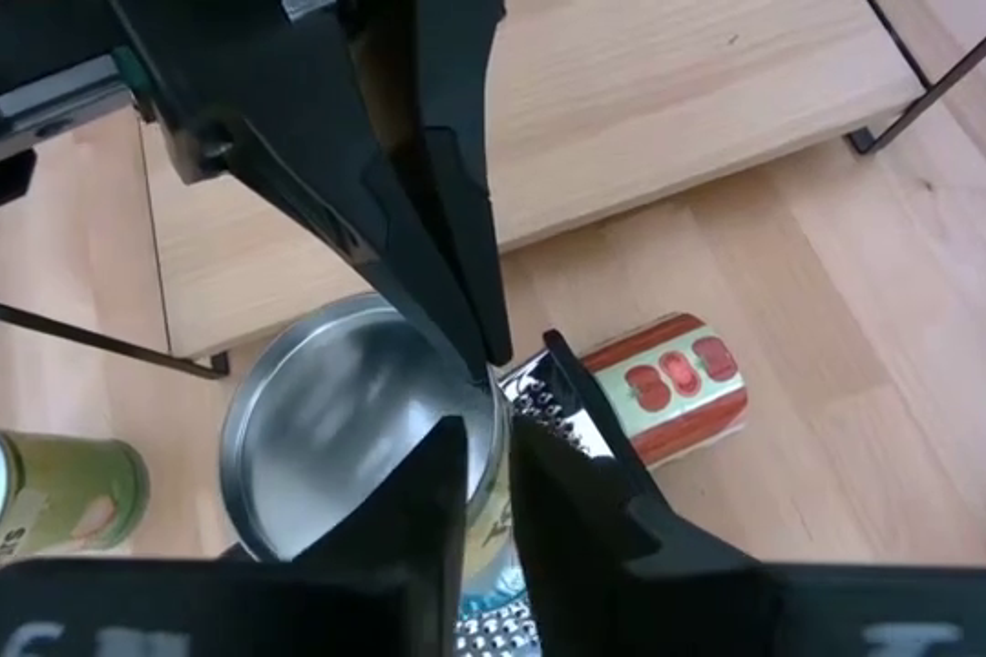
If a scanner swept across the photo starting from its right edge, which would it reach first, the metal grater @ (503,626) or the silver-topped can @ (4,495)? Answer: the metal grater
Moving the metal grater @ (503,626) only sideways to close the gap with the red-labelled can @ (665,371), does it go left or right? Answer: right
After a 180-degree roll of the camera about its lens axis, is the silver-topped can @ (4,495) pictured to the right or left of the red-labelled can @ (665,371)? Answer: right
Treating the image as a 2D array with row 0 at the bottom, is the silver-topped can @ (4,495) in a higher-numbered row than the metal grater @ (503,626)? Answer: yes
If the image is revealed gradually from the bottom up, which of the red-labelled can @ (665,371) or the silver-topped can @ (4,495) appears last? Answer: the red-labelled can
